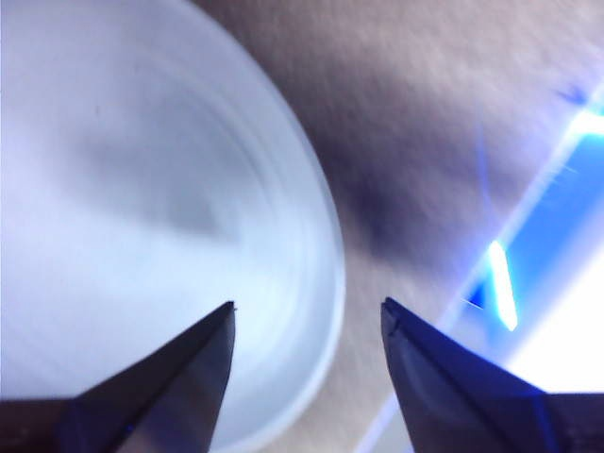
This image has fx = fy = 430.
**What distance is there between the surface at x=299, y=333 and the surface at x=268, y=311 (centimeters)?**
They're about 6.9cm apart.

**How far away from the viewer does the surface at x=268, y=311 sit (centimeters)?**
It's roughly 17.2cm from the lens.

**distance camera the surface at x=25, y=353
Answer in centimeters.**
Depth: 20.7cm.

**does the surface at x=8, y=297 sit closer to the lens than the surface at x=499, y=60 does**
No.

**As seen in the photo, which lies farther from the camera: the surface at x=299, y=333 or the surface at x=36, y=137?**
The surface at x=36, y=137 is deeper.

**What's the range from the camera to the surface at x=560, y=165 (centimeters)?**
It's about 13.6cm away.

